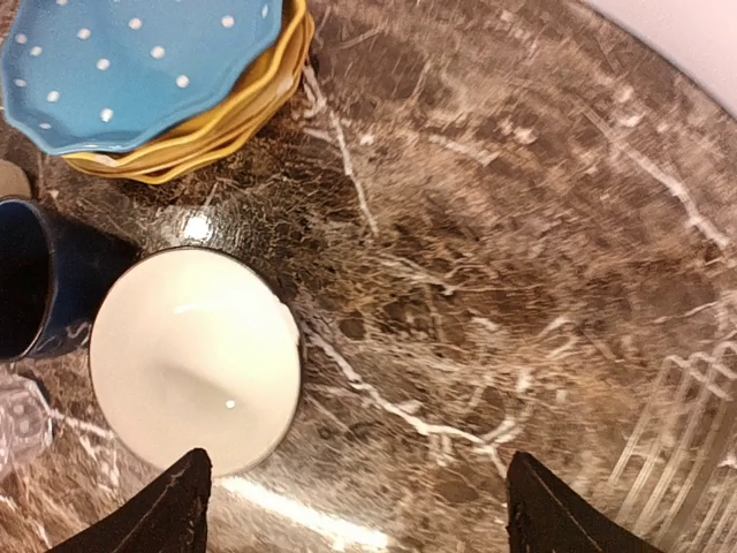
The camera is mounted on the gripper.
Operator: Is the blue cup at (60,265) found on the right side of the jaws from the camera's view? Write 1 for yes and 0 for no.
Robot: 0
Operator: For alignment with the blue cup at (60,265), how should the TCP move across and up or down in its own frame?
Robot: left 14.3 cm; up 2.7 cm
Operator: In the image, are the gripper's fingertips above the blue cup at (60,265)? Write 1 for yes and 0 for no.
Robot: 0
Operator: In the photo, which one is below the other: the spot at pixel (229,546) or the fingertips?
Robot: the spot at pixel (229,546)
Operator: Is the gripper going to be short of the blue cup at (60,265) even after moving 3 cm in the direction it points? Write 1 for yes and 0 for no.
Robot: 1
